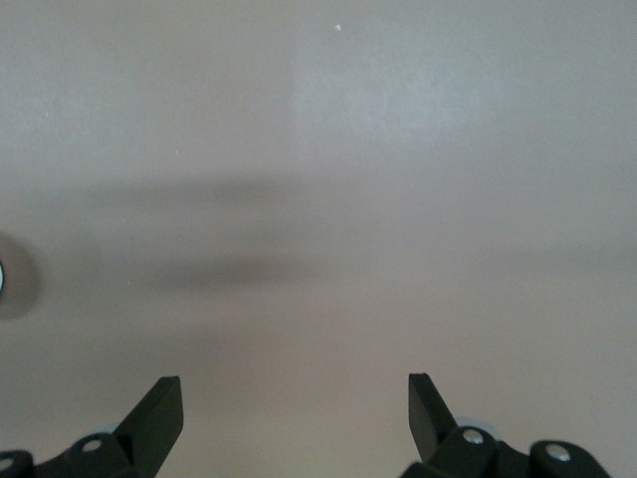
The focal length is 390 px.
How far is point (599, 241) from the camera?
0.461m

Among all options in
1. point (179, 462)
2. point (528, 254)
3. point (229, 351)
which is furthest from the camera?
point (179, 462)

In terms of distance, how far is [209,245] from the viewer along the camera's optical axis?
46.3cm

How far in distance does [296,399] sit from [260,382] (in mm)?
54

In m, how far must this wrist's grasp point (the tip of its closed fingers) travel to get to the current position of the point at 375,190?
0.315

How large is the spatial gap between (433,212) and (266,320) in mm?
244

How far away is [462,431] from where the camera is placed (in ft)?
0.349

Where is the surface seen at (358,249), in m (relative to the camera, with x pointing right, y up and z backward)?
(0.045, -0.011, -0.464)

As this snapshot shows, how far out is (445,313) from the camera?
19.05 inches

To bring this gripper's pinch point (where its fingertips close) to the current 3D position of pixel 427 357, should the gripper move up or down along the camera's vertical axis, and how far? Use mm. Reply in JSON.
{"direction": "down", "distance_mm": 91}

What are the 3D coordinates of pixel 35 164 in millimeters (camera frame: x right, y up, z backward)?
(-330, 87, -440)

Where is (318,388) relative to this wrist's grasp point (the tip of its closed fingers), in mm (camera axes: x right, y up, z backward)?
(7, -137, -346)

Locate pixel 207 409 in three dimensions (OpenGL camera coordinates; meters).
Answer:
(-0.153, -0.229, -0.517)

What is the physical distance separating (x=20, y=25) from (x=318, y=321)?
1.520 feet

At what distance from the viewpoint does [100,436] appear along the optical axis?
10.8 centimetres

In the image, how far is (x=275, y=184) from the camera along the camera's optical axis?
0.445 m

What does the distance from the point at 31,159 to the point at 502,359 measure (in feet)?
2.051

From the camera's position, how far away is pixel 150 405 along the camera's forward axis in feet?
0.410

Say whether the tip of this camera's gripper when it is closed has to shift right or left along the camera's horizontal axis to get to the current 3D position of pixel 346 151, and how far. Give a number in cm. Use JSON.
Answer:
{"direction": "right", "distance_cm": 4.0}

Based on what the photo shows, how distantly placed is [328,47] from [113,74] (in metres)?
0.236

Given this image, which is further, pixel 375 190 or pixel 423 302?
pixel 423 302

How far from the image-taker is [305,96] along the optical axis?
1.382 ft

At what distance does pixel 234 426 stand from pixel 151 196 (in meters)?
0.325

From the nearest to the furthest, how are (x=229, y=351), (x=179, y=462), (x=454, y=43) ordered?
(x=454, y=43), (x=229, y=351), (x=179, y=462)

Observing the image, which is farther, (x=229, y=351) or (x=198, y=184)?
(x=229, y=351)

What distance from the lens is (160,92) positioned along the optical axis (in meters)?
0.421

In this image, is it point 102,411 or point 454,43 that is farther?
point 102,411
